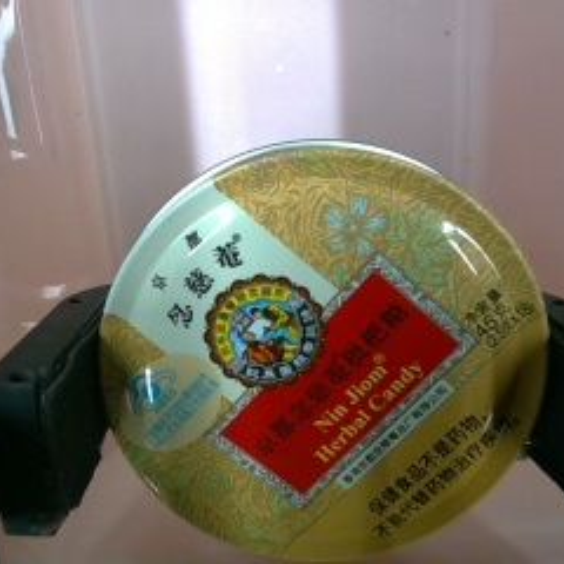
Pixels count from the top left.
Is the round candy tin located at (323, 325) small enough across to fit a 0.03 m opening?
no
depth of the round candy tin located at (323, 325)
7.0 cm
